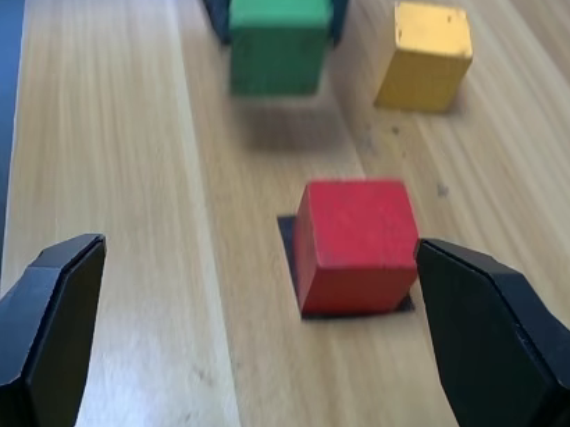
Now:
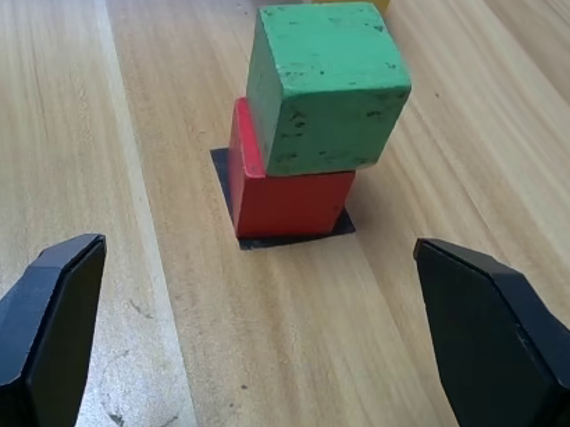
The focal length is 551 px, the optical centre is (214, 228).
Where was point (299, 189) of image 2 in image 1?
[365, 275]
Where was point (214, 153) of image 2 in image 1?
[281, 220]
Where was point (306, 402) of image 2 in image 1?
out of view
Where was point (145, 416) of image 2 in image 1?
out of view
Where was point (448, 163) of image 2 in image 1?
[513, 245]
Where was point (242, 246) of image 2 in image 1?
[304, 319]
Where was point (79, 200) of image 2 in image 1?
[150, 260]
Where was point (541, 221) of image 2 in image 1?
out of view
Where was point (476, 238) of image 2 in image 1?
hidden
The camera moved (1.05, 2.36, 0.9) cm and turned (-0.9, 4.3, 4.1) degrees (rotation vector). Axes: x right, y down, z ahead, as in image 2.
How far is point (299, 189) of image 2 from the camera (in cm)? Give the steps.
In image 1: (365, 275)
Lens distortion: small
Without the rotation = (365, 275) rotated by (0.9, -4.3, -4.1) degrees = (324, 256)
Disparity in y = 256 − 189 = 67 px
Pixels from centre = 256 − 228 = 28 px
Depth = (focal length × move down − pixels from centre × move ahead) / disparity = (551 × 2.36 − 28 × 0.9) / 67 = (1300.36 − 25.2) / 67 = 1275.16 / 67 = 19.0 cm
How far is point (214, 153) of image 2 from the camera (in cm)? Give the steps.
In image 1: (281, 220)
Lens distortion: small
Without the rotation = (281, 220) rotated by (0.9, -4.3, -4.1) degrees = (238, 208)
Disparity in y = 208 − 153 = 55 px
Pixels from centre = 208 − 228 = -20 px
Depth = (focal length × move down − pixels from centre × move ahead) / disparity = (551 × 2.36 − (-20) × 0.9) / 55 = (1300.36 − (-18)) / 55 = 1318.36 / 55 = 24.0 cm
